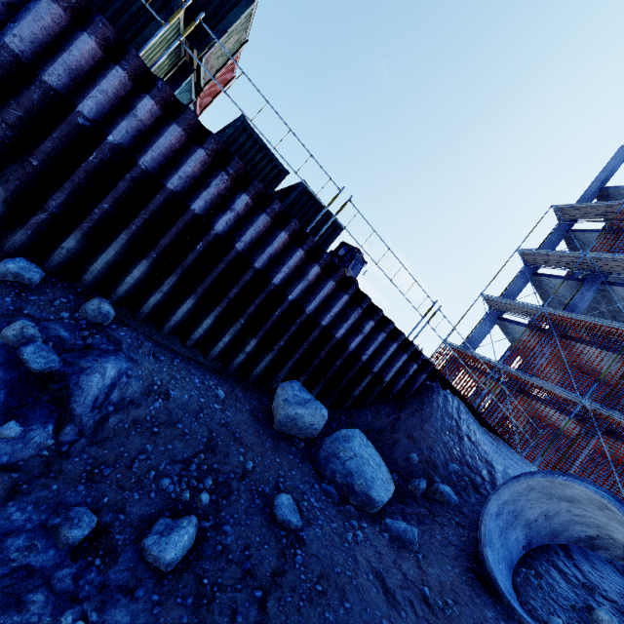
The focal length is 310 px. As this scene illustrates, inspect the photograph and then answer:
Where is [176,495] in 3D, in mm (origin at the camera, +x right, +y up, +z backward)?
(-1599, -2176, -3693)

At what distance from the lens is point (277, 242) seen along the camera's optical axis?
20.4 ft

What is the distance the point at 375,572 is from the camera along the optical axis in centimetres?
381

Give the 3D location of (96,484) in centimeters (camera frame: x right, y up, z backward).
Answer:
(-233, -186, -337)

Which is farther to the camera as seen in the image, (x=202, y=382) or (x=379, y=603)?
(x=202, y=382)

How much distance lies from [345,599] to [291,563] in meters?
0.67

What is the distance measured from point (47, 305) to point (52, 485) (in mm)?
2575

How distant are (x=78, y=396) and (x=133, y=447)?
2.93 feet

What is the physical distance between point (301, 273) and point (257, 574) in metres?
4.95

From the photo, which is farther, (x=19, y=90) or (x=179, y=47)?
(x=179, y=47)

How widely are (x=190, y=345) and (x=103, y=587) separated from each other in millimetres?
3852

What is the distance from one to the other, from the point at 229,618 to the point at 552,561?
5.98m

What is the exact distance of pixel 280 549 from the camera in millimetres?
3625

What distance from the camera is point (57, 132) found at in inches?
182

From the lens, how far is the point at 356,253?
1678cm

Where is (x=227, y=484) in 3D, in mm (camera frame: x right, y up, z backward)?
(-1123, -2292, -4156)

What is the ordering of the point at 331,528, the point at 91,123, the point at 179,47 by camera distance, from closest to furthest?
the point at 331,528 → the point at 91,123 → the point at 179,47

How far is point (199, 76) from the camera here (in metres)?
10.7

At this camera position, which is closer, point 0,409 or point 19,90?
point 0,409

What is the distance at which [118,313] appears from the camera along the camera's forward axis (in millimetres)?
5465

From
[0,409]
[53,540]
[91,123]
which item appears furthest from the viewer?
[91,123]

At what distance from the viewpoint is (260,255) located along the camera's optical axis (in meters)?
6.18

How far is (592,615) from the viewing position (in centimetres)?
447
